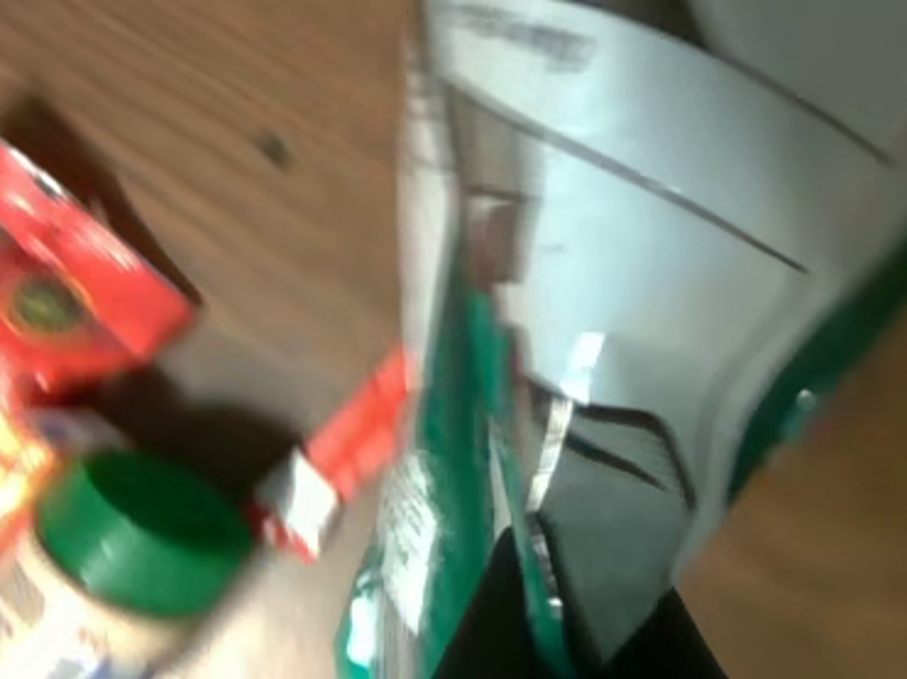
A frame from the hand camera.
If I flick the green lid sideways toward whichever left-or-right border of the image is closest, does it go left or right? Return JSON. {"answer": "left"}
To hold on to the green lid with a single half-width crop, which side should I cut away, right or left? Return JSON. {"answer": "right"}
